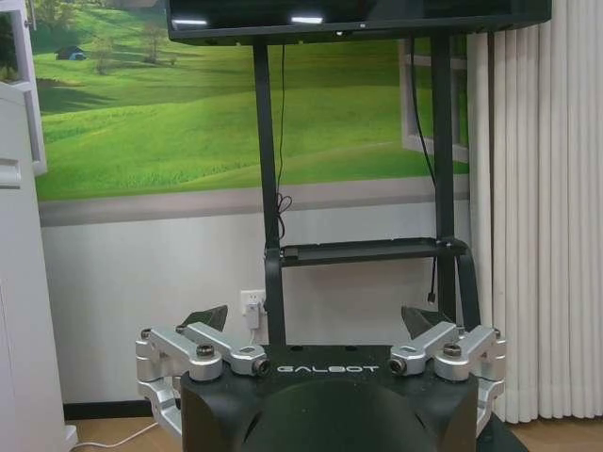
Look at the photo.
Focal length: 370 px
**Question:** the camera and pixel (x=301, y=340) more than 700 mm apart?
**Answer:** Yes

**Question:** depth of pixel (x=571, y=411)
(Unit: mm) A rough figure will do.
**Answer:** 1110

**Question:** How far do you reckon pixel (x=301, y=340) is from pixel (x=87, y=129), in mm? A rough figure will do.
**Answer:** 997

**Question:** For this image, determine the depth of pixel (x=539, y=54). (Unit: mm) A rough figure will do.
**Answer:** 1026

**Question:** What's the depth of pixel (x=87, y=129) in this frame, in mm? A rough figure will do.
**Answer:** 1198

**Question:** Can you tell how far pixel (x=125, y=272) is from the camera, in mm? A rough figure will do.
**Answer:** 1248

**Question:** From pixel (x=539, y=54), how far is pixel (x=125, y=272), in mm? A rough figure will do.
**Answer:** 1432

